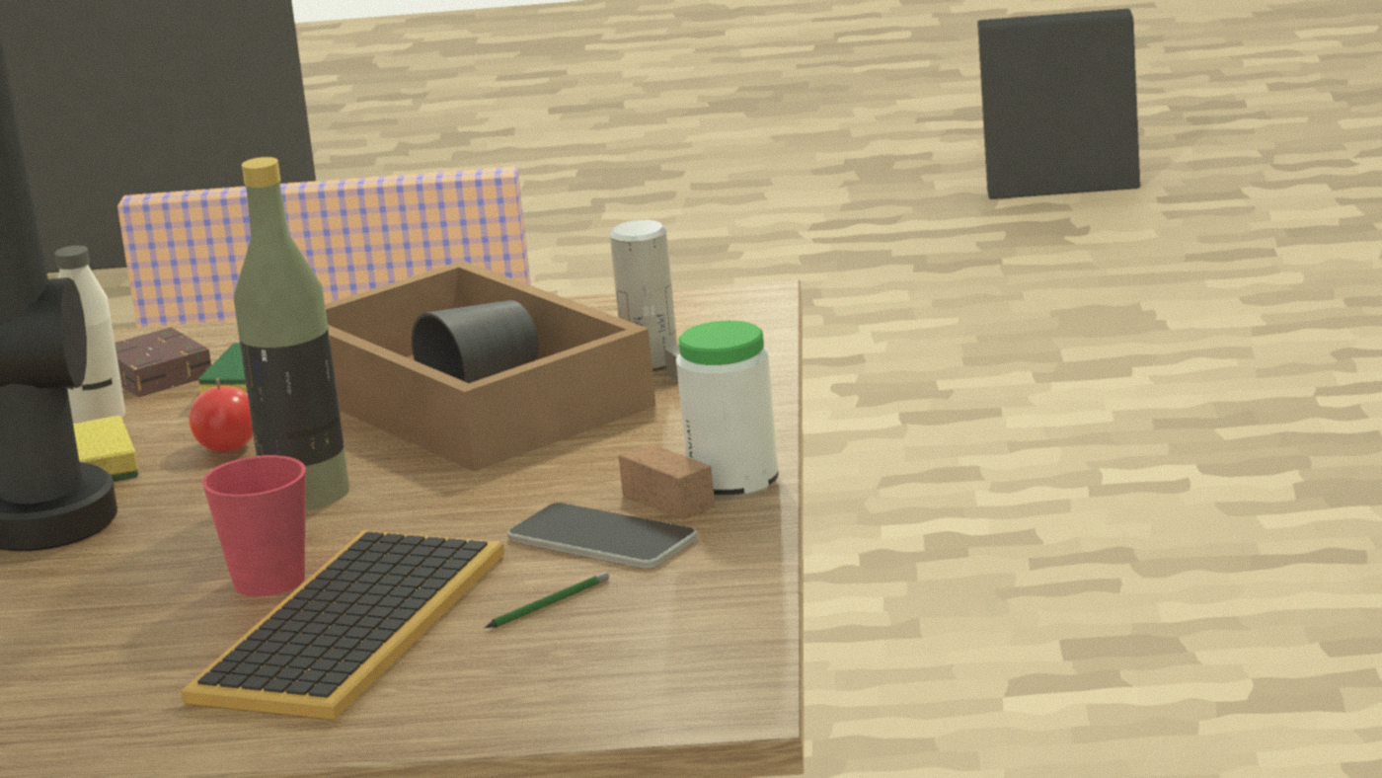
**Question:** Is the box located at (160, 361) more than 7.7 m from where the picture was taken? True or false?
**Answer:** false

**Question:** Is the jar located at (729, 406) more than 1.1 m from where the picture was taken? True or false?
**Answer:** true

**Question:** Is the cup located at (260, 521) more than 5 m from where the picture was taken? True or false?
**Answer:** false

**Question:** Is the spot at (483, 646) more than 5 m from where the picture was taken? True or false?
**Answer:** false

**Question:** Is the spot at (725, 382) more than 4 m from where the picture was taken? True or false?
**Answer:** false

